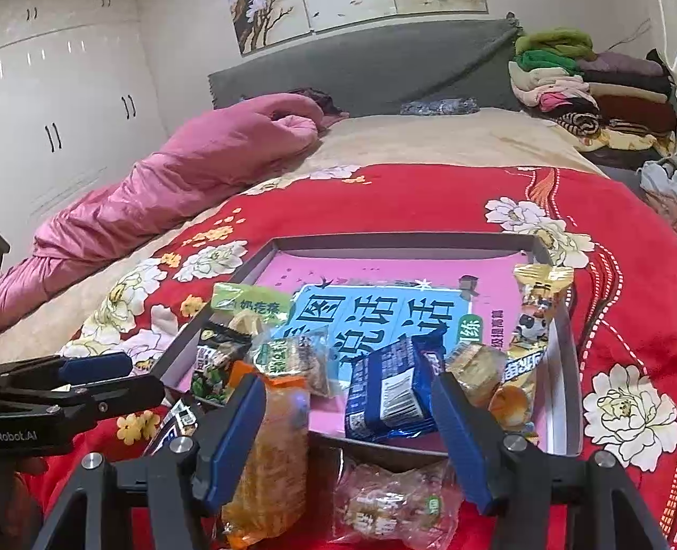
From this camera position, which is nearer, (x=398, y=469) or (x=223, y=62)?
(x=398, y=469)

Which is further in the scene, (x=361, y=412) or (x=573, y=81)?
(x=573, y=81)

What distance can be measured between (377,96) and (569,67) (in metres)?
1.169

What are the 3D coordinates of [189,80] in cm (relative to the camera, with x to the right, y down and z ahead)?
(-127.2, -166.6, 221.2)

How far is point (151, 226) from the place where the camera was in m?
0.687

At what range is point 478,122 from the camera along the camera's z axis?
1133 millimetres

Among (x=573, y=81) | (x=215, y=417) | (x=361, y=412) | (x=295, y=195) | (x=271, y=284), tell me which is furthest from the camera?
(x=573, y=81)

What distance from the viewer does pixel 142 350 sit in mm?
314

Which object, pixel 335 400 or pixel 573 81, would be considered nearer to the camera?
pixel 335 400

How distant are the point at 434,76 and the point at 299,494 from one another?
6.878 feet

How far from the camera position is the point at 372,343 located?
0.249 meters

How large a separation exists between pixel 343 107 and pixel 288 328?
1985mm

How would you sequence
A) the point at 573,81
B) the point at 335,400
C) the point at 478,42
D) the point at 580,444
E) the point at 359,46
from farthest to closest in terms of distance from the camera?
the point at 359,46
the point at 478,42
the point at 573,81
the point at 335,400
the point at 580,444

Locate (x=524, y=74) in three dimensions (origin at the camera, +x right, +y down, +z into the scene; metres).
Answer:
(0.979, -1.101, 1.299)

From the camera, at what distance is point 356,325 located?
0.271 metres

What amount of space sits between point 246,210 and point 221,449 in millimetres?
557

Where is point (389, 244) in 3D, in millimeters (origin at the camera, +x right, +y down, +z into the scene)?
(54, -33, 345)

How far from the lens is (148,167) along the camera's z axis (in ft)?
2.289

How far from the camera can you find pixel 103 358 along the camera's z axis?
0.610 ft

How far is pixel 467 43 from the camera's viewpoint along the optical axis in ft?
4.893

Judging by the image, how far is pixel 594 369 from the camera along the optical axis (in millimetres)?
173

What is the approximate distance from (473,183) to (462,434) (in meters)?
0.509

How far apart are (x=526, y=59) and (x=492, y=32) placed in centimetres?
39.4
